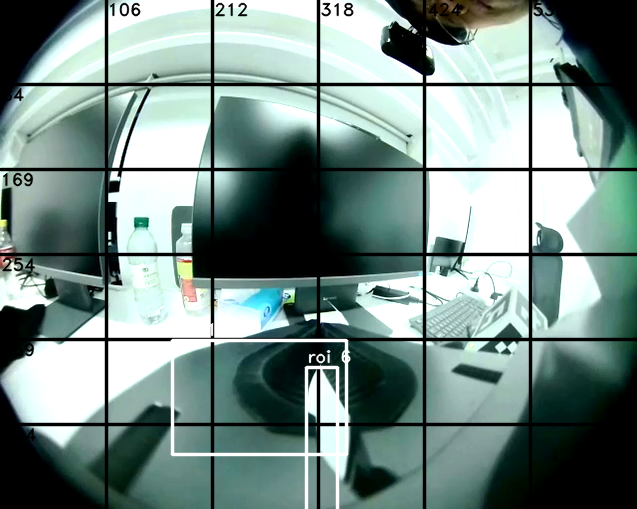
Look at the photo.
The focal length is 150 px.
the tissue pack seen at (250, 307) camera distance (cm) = 25
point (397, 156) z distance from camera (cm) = 29
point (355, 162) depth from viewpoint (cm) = 25
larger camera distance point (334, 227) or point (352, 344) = point (334, 227)
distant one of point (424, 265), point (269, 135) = point (424, 265)
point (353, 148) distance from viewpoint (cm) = 25
